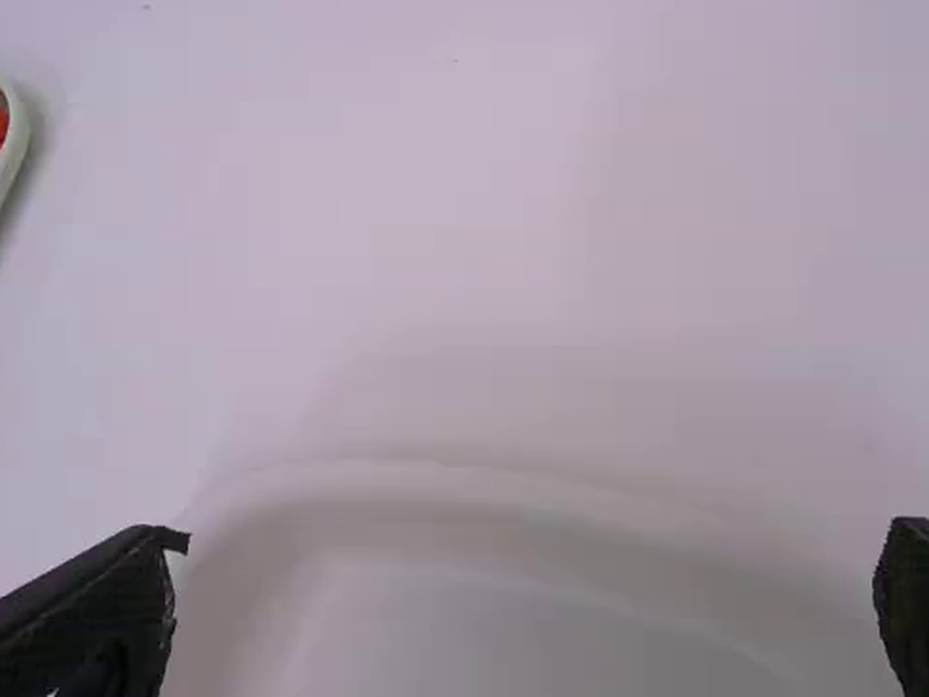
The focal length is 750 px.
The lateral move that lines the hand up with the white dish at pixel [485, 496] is 1.0 cm to the left.
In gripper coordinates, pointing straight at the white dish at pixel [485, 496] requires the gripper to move down.
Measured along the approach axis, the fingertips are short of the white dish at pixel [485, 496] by 6.9 cm.
